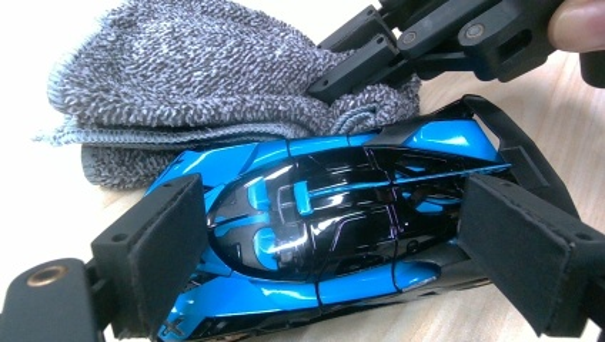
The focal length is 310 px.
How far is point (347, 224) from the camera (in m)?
0.093
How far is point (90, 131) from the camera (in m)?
0.104
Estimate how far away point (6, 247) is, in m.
0.117
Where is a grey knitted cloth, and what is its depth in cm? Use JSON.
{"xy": [190, 76], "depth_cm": 11.4}
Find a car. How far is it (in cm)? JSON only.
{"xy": [333, 208], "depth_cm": 9.4}
